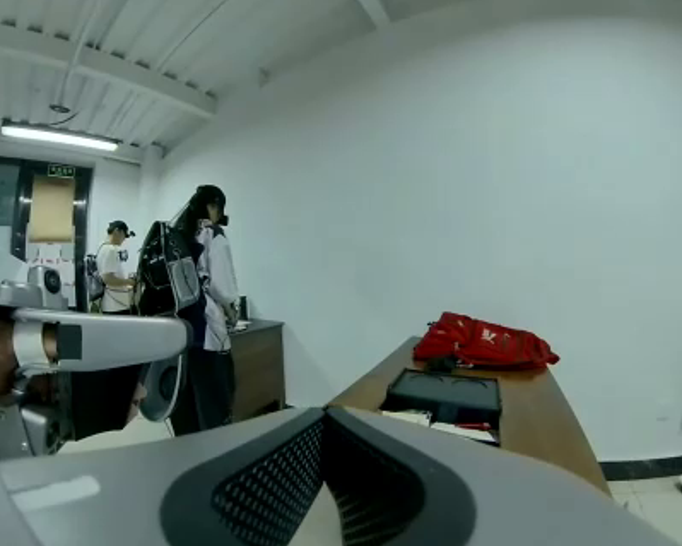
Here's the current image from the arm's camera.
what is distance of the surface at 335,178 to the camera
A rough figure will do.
about 1.6 m
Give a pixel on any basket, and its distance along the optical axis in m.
I'd need a view that shows the basket, and this one doesn't.
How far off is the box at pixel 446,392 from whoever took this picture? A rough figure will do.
about 0.5 m
